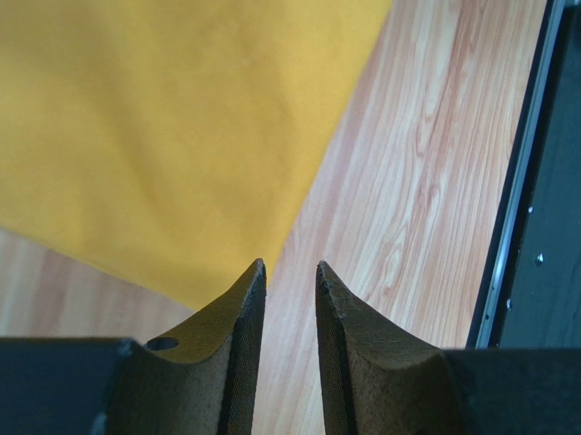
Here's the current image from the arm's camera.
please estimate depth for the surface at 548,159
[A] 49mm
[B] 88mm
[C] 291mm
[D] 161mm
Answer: C
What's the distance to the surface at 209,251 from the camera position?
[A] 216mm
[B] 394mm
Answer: A
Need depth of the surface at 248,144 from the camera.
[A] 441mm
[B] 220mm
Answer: B
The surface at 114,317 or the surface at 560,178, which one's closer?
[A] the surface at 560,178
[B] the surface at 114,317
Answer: B
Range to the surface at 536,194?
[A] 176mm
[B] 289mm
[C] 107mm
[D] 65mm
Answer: B
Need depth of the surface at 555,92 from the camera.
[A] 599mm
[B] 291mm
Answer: B
